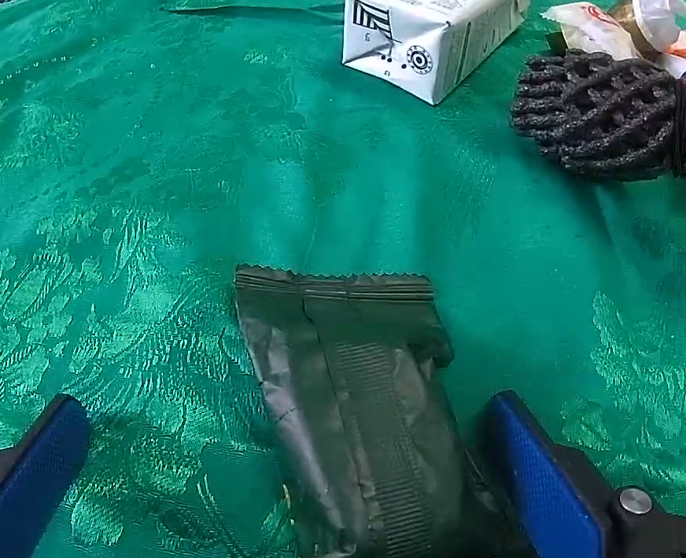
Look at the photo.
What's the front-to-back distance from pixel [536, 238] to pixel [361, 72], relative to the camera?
1.7 in.
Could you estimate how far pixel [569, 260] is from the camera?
5.8 in.
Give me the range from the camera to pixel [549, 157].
6.9 in.
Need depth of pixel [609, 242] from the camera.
6.1 in.
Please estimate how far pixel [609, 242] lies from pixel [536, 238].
1.2 in.
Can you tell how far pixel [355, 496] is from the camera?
3.5 in.
